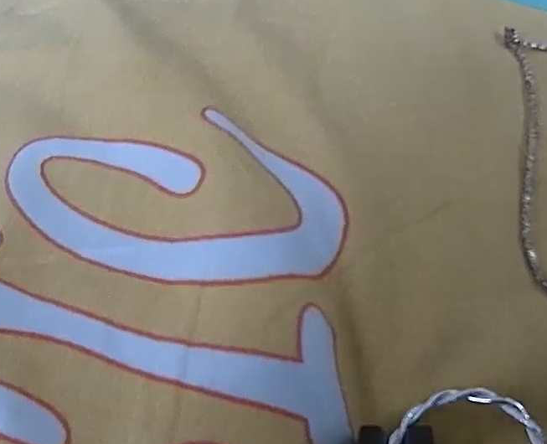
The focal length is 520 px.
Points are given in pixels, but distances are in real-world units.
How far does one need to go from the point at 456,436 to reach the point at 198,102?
0.422ft

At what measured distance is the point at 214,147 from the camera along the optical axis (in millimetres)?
156

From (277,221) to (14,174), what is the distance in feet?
0.29

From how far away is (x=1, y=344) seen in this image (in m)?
0.11

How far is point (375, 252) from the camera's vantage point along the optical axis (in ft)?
0.44

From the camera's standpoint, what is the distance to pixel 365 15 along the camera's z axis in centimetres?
21.4

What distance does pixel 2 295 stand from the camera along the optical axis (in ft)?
0.41

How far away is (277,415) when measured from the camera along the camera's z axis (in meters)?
0.11

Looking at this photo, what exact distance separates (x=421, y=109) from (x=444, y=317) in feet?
0.27

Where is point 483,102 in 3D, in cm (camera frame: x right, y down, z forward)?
(7.5, -4.7, 17.7)

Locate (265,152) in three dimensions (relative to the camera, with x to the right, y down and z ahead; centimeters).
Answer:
(-0.3, -2.1, 15.5)

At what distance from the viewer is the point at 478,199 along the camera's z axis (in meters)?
0.15

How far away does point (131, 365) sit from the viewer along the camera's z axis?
0.369 feet

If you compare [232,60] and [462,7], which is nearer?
[232,60]

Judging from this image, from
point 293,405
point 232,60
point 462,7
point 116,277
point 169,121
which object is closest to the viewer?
point 293,405

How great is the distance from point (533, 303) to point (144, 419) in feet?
0.34

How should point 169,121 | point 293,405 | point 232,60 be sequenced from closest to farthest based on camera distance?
point 293,405 → point 169,121 → point 232,60

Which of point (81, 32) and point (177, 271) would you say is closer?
point (177, 271)

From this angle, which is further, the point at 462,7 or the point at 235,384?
the point at 462,7

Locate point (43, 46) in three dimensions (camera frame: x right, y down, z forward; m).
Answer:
(-0.105, -0.079, 0.203)

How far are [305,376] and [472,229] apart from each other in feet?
0.22

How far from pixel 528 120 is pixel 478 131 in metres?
0.02

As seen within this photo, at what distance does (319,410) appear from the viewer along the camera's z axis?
0.352 feet
